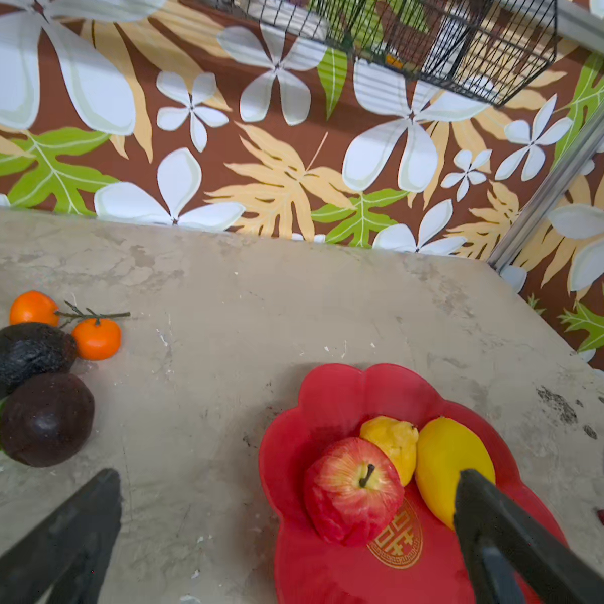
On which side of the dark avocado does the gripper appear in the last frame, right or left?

Right

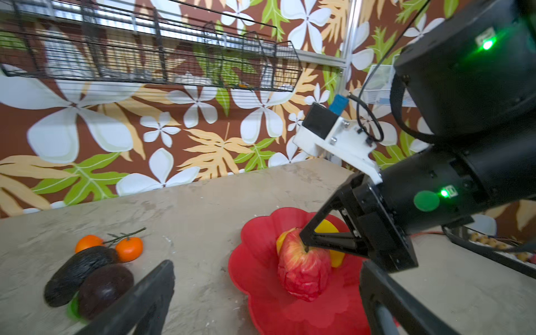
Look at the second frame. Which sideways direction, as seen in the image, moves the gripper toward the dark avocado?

Left

